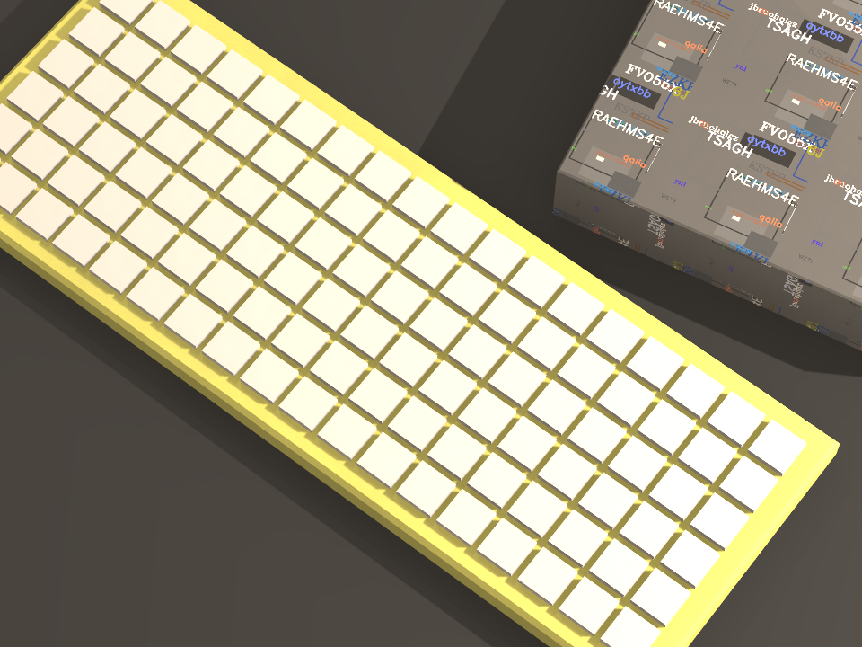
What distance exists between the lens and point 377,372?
108.1 centimetres

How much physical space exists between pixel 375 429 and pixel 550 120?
0.16m

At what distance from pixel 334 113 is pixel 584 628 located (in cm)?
23.8

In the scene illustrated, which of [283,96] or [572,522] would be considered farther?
[283,96]

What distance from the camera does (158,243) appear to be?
110.4 centimetres

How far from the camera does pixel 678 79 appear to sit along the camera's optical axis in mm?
1114

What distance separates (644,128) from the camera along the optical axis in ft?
3.62

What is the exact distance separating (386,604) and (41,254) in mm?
195

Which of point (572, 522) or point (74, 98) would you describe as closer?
point (572, 522)

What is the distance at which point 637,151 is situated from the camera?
1.10 metres

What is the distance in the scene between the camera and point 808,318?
43.37 inches

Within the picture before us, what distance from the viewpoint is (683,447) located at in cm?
107.2

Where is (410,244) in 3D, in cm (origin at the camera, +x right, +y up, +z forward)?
(-0.8, 3.1, 110.7)

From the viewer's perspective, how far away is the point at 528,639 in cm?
105.4

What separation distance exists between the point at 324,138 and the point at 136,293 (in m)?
0.10

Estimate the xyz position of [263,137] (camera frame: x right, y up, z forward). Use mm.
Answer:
(-67, 74, 1128)

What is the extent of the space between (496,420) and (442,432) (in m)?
0.02

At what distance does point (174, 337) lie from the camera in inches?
42.93

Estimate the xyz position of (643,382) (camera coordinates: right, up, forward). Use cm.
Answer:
(8.2, -2.3, 108.3)

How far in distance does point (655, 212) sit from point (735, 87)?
6.5 centimetres
